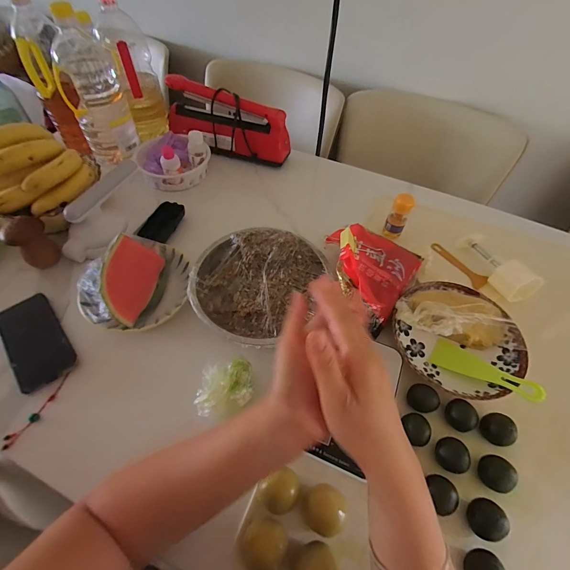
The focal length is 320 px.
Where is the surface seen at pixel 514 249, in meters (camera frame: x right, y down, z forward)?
(0.427, -0.066, 0.590)

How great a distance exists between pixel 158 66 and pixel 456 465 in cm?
111.8

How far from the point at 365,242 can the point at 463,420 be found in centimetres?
29.1

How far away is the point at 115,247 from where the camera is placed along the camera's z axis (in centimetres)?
50.1

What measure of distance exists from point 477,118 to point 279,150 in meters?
0.500

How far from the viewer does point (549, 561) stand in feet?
1.164

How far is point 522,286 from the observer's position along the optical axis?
0.528 metres

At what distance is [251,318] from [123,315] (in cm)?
19.0

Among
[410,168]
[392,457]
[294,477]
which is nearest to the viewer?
[392,457]

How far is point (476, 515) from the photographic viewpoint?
35.5 cm

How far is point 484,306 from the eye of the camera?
19.59 inches

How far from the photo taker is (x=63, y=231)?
1.844 feet

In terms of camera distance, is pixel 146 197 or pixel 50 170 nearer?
pixel 50 170

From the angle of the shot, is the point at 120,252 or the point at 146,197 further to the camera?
the point at 146,197

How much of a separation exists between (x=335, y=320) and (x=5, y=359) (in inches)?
19.58

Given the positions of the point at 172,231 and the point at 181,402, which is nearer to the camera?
the point at 181,402

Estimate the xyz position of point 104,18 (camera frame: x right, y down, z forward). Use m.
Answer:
(-0.332, -0.487, 0.582)

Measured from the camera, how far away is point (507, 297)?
1.759 ft

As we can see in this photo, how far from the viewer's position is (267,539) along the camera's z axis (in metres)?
0.331

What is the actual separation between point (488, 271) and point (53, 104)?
90.3 cm

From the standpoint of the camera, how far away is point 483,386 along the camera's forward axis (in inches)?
17.62

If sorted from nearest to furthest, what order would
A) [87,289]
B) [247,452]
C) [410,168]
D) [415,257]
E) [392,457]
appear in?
[392,457], [247,452], [87,289], [415,257], [410,168]

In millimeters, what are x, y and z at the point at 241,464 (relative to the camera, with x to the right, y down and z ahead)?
(-38, 156, 276)
